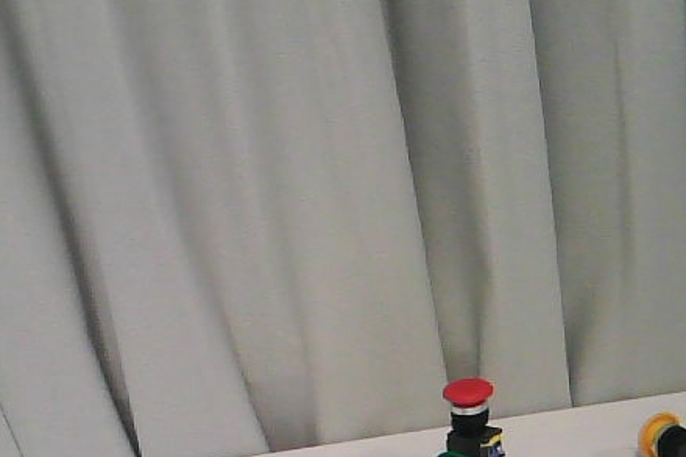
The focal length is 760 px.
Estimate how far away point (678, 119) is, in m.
0.591
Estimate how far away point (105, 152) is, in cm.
57.2
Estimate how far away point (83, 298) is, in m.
0.631
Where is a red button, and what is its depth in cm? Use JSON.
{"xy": [468, 393], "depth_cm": 56.0}
